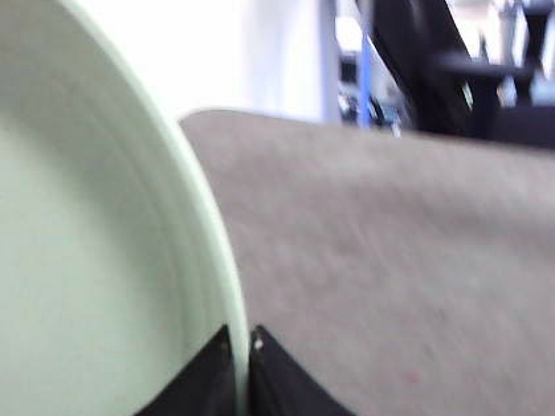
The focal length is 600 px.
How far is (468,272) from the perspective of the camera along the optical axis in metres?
0.634

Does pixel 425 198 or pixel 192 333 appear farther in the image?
pixel 425 198

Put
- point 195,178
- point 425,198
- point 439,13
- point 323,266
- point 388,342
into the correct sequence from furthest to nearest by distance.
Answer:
point 439,13 > point 425,198 > point 323,266 > point 388,342 > point 195,178

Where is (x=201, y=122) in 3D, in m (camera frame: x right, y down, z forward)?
(-0.128, -0.145, 1.015)

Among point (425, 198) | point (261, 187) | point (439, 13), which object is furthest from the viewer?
point (439, 13)

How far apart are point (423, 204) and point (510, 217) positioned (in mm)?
99

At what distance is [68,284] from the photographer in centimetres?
15.6

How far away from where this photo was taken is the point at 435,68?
4.776ft

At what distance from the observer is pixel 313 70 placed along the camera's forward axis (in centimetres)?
152.2

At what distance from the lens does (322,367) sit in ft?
1.736

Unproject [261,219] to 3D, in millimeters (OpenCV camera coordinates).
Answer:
(-20, 14, 746)

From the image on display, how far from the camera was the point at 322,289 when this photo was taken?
624 millimetres

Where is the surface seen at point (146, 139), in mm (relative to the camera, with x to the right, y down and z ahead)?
(-29, -15, 133)

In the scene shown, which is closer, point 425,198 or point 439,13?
point 425,198

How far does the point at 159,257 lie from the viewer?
5.81 inches

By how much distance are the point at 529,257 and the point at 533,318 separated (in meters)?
0.097

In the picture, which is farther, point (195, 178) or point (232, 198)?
point (232, 198)

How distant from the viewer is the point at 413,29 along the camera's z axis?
5.330 ft

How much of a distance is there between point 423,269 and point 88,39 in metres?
0.558

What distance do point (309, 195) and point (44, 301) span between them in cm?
64.1

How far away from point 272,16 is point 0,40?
1.189m

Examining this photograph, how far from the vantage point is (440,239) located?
68.7 cm

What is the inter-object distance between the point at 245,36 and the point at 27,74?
1095mm
